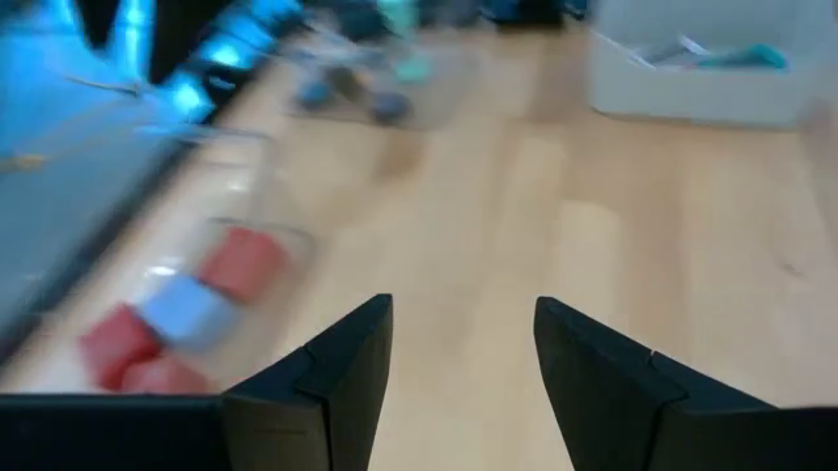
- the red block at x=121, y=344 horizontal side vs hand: left
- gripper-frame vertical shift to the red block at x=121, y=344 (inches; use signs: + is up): -5.2
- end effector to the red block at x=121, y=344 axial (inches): 7.1
